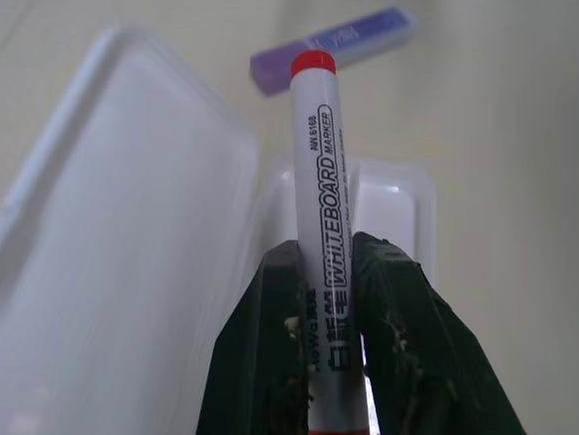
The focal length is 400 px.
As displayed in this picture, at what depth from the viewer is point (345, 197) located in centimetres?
9.7

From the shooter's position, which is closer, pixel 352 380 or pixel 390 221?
pixel 352 380

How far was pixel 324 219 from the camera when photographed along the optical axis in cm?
9.3

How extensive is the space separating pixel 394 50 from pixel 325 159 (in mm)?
188

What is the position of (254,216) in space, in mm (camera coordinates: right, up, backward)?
(-17, 0, -201)

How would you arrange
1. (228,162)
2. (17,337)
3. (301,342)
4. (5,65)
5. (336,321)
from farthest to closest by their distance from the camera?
1. (5,65)
2. (228,162)
3. (17,337)
4. (336,321)
5. (301,342)

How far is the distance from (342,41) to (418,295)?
21.1cm

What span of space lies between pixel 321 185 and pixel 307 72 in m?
0.03

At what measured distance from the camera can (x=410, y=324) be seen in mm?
64

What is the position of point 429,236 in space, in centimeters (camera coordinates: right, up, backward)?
(7.0, -0.9, -19.6)

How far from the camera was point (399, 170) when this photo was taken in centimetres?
21.5

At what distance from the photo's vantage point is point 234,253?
0.19 m

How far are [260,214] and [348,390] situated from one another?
132 mm

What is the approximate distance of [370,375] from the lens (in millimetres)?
75

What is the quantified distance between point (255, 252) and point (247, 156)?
0.06 m

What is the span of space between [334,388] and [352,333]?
11 mm

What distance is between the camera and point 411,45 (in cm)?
25.3

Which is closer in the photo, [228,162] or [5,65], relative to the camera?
[228,162]

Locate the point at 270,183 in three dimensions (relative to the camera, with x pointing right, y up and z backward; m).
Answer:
(-0.010, 0.018, -0.212)

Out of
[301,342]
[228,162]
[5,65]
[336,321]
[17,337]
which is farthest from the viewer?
[5,65]

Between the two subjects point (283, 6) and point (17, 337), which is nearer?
point (17, 337)

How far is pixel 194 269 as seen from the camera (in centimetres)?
16.7

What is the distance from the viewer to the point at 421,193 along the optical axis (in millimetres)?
208
